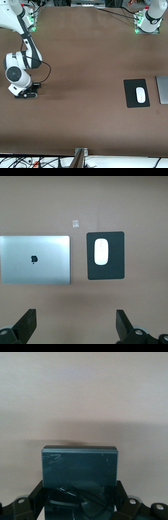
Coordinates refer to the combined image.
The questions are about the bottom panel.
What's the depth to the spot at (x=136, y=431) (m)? 0.194 m
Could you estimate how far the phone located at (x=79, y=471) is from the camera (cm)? 13.3 cm
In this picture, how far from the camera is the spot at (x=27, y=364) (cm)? 16.8 cm
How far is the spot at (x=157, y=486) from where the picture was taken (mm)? 217 mm
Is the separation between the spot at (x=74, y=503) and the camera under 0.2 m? Yes
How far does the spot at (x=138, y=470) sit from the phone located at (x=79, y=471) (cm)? 11.9 cm
